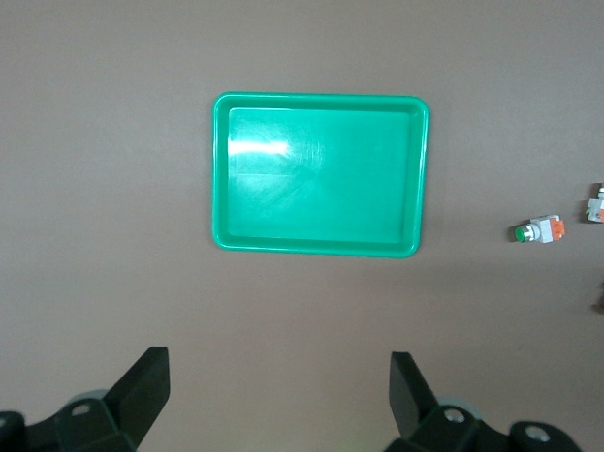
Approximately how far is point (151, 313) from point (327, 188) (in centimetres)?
38.1

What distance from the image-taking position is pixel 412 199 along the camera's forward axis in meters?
0.599

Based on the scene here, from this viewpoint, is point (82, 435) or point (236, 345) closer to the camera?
point (82, 435)

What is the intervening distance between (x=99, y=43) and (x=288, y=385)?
2.178ft

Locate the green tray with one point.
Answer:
(320, 174)

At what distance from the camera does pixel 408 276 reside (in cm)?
63.4

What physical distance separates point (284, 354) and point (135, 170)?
1.343 ft

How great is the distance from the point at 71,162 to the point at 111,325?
296mm

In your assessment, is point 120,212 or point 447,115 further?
point 120,212

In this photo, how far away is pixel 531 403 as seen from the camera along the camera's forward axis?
2.133ft

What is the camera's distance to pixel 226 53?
1.981ft

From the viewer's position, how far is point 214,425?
68.9 cm

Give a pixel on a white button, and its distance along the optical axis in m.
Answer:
(540,230), 0.585 m

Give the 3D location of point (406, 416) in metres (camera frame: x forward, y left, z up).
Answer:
(0.125, -0.035, -0.064)

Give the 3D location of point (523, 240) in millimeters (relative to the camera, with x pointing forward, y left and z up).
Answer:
(593, -352, -23)

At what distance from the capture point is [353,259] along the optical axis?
2.083 feet

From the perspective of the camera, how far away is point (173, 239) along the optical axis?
2.123ft

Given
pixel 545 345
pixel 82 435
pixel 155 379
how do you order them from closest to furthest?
1. pixel 82 435
2. pixel 155 379
3. pixel 545 345

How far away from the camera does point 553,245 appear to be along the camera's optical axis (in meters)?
0.616
